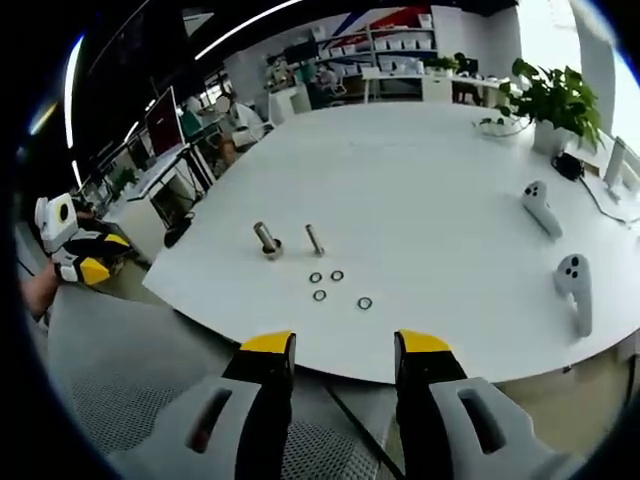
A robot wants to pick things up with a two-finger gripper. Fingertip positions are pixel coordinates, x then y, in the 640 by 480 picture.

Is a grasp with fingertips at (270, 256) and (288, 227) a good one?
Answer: No

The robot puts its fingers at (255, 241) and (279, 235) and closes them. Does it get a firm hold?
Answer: Yes

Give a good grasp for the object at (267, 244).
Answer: [[257, 253], [276, 226]]

